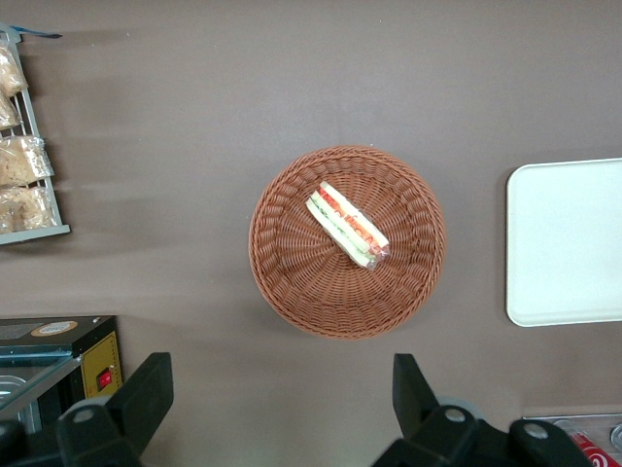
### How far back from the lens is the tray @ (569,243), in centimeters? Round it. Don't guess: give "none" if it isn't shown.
Close to 61 cm.

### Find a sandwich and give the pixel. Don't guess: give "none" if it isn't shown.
(347,225)

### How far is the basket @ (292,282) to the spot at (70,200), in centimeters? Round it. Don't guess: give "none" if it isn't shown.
39 cm

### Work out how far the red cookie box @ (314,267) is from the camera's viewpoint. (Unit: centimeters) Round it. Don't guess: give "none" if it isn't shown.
none

